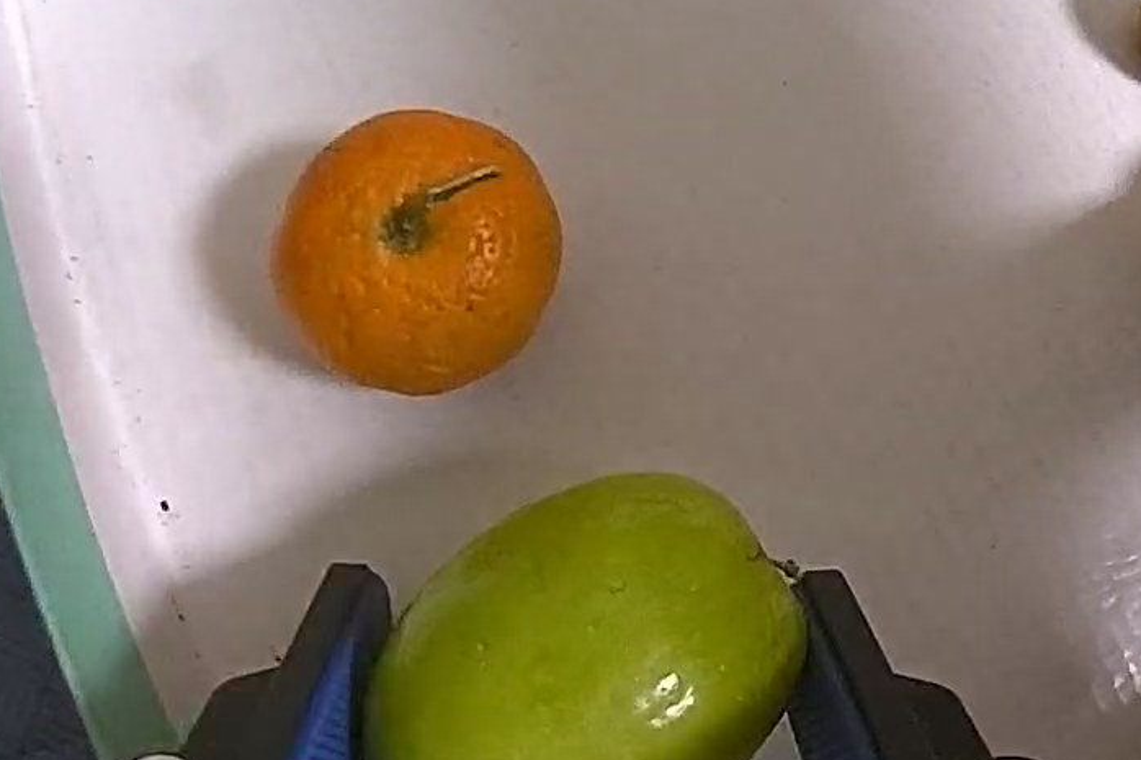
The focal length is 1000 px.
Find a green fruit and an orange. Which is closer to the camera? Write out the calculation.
Green fruit: pixel (605, 654), depth ≈ 9.1 cm
Orange: pixel (424, 241), depth ≈ 11.4 cm
Depths: 9.1 < 11.4
Closer: green fruit
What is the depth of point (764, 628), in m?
0.097
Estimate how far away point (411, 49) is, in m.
0.154
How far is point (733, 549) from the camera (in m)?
0.100
